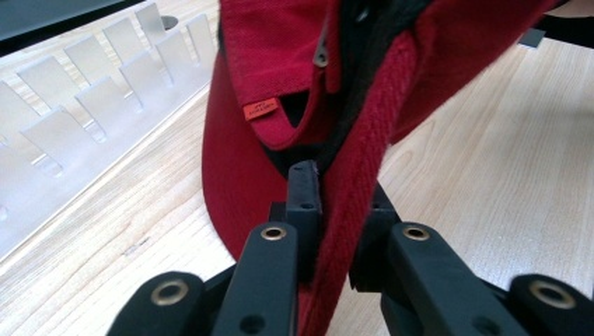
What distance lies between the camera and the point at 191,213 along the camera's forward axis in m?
0.222

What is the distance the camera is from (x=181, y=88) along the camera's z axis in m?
0.290

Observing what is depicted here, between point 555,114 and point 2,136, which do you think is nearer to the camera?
point 2,136

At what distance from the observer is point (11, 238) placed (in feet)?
0.654

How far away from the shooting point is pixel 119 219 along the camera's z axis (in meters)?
0.220

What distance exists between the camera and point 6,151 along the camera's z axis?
180 millimetres

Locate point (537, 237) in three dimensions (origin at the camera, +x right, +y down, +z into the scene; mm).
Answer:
(164, 46, 205)

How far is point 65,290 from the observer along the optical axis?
187 millimetres

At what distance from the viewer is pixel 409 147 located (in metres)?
0.260

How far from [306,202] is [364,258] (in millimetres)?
21

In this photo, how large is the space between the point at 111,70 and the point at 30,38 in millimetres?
1524

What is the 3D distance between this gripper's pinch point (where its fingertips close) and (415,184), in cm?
14.8

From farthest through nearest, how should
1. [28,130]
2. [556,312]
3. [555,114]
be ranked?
[555,114]
[28,130]
[556,312]

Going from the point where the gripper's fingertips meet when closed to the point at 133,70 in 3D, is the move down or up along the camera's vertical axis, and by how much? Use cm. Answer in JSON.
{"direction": "up", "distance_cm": 8.4}

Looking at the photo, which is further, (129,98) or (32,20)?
(32,20)

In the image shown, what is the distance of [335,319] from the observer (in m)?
0.175

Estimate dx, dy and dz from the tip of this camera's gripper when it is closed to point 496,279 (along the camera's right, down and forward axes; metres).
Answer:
(0.115, 0.063, 0.075)

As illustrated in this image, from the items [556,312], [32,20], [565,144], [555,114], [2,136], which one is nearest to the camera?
[556,312]

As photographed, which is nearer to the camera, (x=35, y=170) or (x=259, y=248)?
(x=259, y=248)

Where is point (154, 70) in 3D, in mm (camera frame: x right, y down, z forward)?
(-122, -84, 255)

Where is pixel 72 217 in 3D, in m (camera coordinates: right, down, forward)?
(-0.166, 0.035, 0.221)

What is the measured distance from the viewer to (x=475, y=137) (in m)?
0.266

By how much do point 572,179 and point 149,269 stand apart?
1.049 ft

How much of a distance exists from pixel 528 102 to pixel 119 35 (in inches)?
15.75

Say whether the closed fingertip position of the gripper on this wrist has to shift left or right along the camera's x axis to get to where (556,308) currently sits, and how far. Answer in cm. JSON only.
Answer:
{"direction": "right", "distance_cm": 3.4}

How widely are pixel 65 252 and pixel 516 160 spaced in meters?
0.348

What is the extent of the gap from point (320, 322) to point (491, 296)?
4.2 cm
